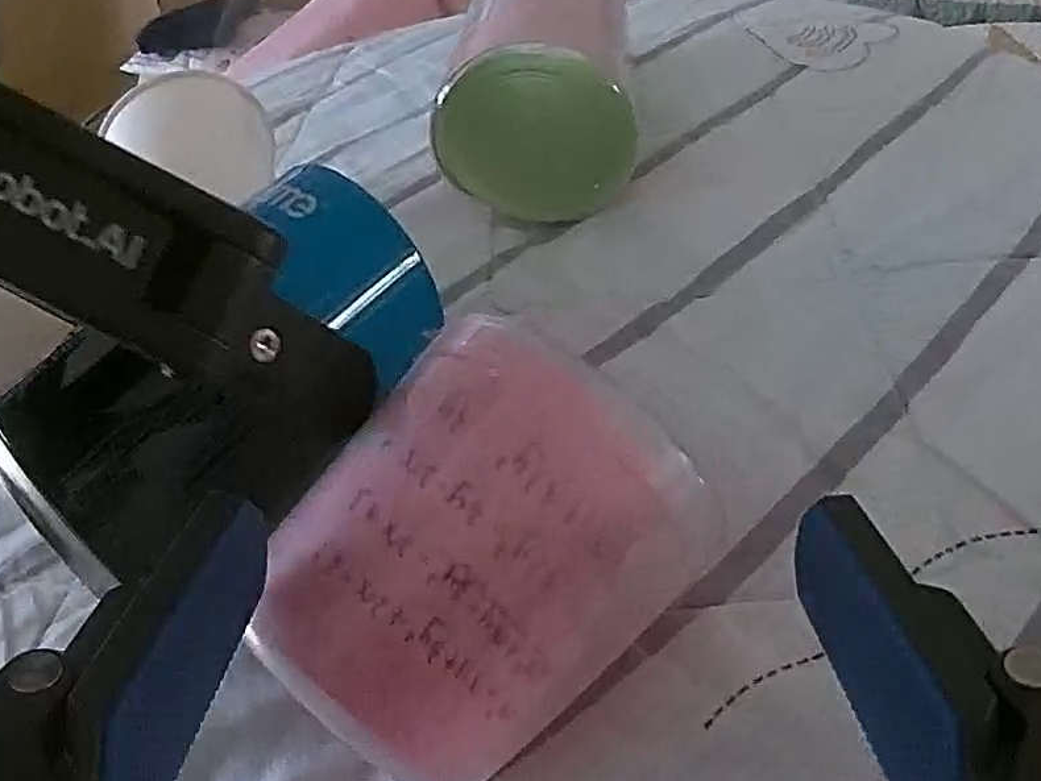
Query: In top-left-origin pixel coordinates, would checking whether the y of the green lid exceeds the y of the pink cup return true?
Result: no
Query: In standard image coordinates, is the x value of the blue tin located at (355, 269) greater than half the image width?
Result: no
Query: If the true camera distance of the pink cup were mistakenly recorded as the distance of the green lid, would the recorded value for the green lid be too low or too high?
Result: too low
